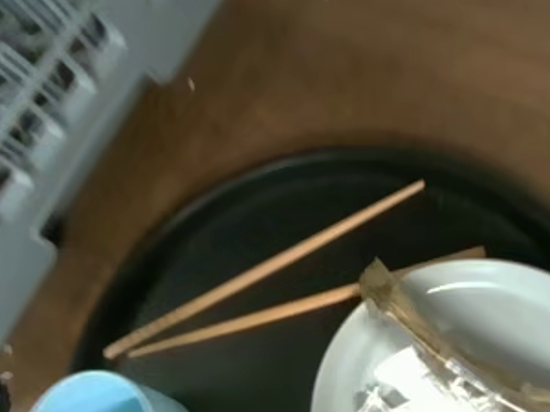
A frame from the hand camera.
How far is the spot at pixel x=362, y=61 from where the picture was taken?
44.0 cm, roughly.
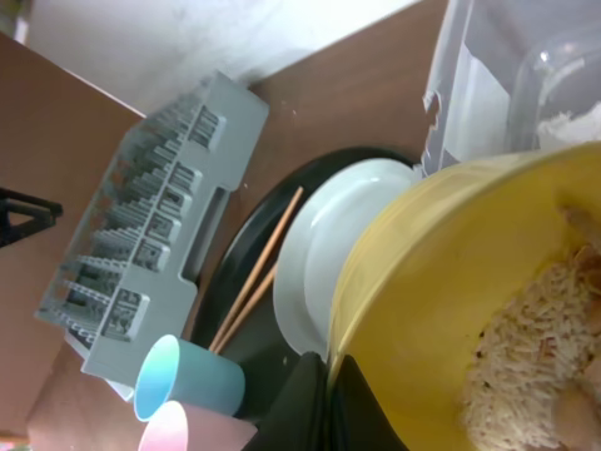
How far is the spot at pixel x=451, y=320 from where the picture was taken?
14.2 cm, roughly.
